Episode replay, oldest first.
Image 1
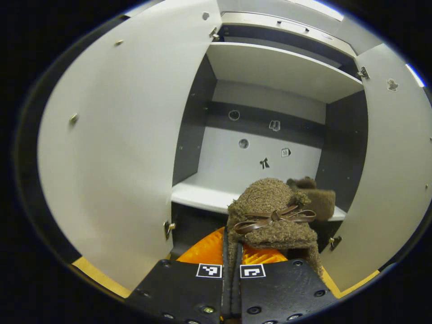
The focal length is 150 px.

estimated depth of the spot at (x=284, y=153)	20.9 in.
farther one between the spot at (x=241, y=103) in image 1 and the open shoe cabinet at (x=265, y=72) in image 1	The spot at (x=241, y=103) in image 1.
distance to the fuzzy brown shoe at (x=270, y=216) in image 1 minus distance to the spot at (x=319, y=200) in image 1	-3.5 in.
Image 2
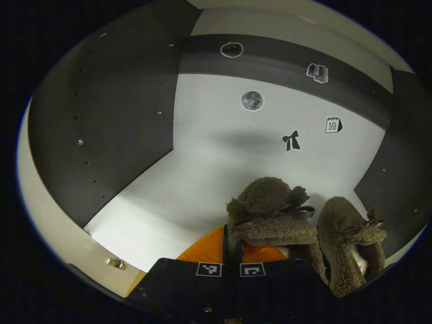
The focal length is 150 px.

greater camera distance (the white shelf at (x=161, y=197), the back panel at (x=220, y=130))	The back panel.
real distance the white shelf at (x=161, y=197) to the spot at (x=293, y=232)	7.9 in.
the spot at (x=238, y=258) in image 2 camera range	3.0 in.
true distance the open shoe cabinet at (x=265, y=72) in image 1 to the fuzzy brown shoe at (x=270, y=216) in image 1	18.9 in.
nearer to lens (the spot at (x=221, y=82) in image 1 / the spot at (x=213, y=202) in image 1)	The spot at (x=213, y=202) in image 1.
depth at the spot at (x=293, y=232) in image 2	3.5 in.
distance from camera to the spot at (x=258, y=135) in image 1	21.2 in.
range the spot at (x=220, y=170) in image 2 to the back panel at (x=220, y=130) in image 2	3.8 in.
